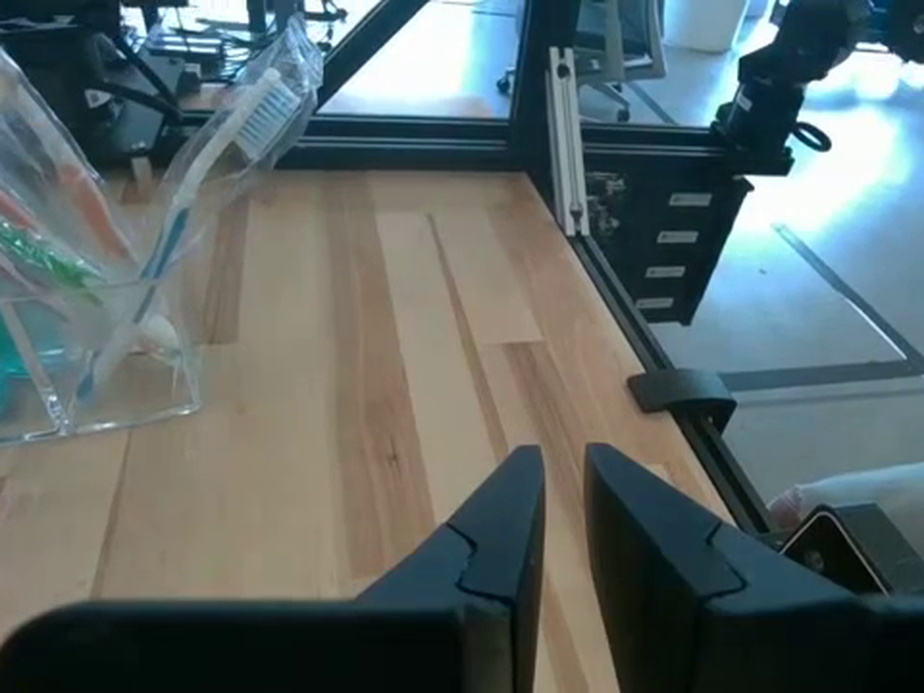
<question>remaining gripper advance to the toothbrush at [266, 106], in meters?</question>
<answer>0.136</answer>
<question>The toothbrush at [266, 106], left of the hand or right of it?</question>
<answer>left</answer>
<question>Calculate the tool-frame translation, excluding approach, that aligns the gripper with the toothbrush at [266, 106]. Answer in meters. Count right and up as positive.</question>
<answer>[-0.097, 0.062]</answer>
